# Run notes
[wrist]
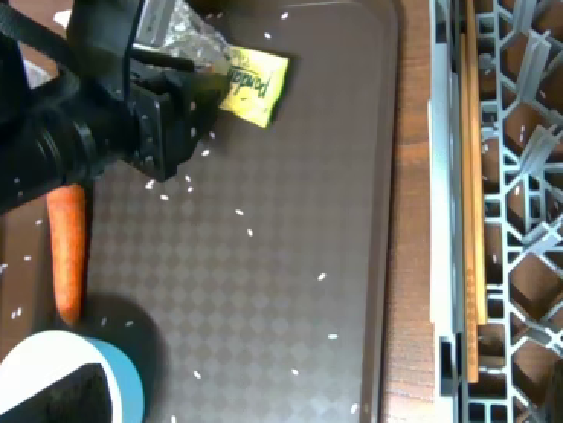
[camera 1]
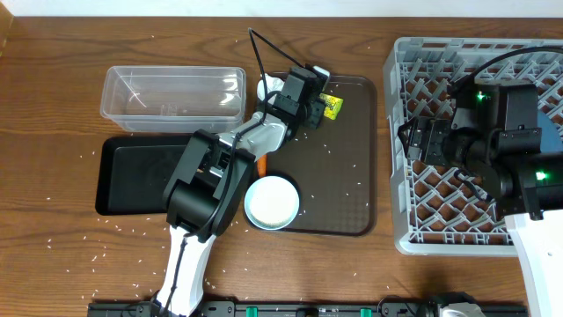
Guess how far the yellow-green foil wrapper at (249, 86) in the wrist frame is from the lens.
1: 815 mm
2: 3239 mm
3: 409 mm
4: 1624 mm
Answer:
3: 409 mm
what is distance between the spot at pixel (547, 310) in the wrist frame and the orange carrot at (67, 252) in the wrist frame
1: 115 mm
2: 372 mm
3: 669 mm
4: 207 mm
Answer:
2: 372 mm
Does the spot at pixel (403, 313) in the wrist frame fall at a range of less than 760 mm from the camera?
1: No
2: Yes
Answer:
2: Yes
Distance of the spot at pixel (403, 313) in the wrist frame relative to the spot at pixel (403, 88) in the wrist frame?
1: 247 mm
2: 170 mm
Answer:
2: 170 mm
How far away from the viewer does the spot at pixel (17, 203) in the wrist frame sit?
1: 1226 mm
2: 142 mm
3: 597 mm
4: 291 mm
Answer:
4: 291 mm
